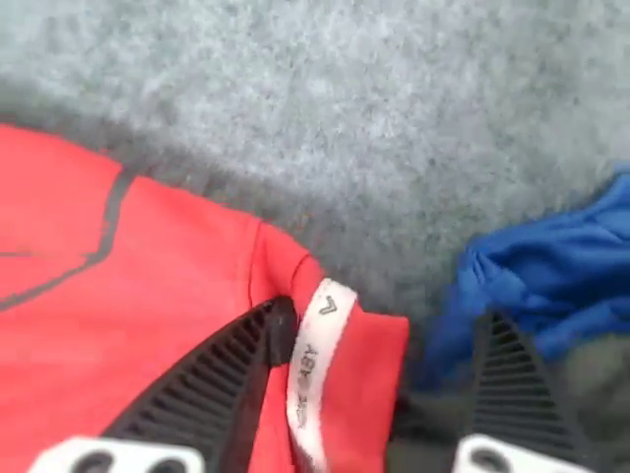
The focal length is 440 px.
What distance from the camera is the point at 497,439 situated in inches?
3.10

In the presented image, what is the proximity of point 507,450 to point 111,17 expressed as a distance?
14.0 cm

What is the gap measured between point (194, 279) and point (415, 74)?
0.092 m

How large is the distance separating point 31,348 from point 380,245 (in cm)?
11.1

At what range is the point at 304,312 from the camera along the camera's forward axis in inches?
5.03

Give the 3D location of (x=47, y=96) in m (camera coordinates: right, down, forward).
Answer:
(-0.079, -0.040, 0.126)

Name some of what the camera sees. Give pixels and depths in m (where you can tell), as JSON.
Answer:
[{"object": "blue shirt", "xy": [551, 277], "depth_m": 0.141}, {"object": "white label", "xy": [315, 356]}, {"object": "red shirt", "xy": [129, 297], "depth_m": 0.132}]

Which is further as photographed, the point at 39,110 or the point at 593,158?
the point at 593,158

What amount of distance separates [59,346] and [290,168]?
3.42 inches

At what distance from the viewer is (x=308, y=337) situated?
127mm

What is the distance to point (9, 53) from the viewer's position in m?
0.123

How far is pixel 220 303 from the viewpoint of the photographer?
0.435ft

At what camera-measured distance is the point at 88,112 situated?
129 millimetres

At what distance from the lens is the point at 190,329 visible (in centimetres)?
13.4

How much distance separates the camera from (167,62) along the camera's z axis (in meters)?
0.128

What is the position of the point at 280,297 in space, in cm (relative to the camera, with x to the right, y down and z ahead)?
(-1.3, 1.8, 13.0)

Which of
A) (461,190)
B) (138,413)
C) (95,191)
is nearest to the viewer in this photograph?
(138,413)

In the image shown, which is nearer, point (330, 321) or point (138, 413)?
point (138, 413)
